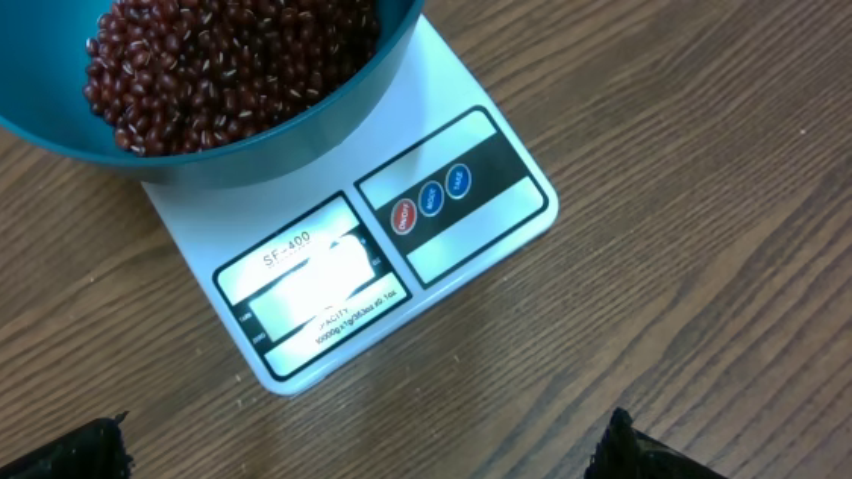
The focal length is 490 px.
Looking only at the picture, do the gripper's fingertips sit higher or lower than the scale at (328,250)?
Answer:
lower
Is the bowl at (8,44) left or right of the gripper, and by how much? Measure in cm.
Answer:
13 centimetres to the left
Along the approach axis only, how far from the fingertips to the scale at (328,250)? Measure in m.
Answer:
roughly 0.12 metres
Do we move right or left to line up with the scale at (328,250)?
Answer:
left
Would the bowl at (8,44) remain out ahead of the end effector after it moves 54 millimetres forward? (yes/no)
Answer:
yes
